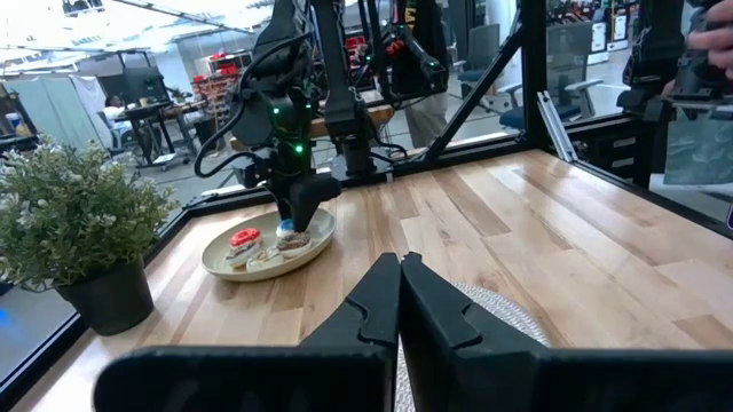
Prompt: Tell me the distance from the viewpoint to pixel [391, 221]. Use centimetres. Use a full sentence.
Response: From where the picture was taken, pixel [391, 221] is about 59.1 cm away.

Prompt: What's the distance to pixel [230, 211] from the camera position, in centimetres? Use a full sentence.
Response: Measured from the camera, pixel [230, 211] is 80.5 cm away.

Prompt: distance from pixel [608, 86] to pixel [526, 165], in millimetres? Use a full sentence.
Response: The distance from pixel [608, 86] to pixel [526, 165] is 2119 mm.

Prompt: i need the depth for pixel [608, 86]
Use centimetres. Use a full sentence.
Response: In camera coordinates, pixel [608, 86] has a depth of 230.9 cm.

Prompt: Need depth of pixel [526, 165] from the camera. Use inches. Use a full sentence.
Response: In camera coordinates, pixel [526, 165] has a depth of 27.9 in.

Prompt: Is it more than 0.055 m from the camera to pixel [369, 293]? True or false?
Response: True.

